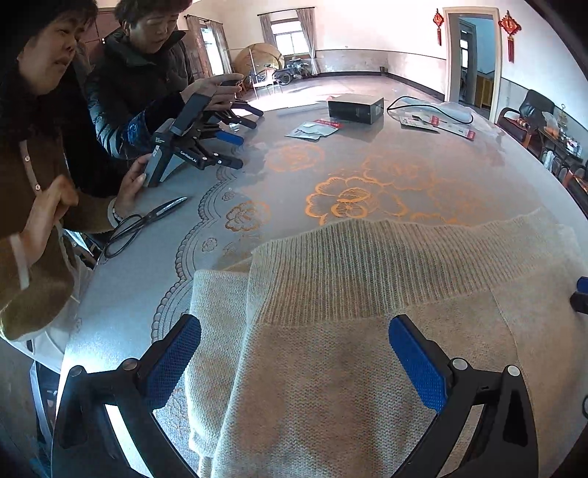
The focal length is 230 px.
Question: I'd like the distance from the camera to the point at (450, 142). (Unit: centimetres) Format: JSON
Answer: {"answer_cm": 33}

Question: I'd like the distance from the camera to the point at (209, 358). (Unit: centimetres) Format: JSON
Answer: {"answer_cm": 14}

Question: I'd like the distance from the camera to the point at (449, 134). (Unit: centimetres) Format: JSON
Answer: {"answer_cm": 35}

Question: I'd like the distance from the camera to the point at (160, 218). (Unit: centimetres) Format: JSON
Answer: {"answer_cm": 30}

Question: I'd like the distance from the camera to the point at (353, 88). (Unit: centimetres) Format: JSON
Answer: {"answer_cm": 362}

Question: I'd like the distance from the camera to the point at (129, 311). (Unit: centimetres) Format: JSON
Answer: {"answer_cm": 20}

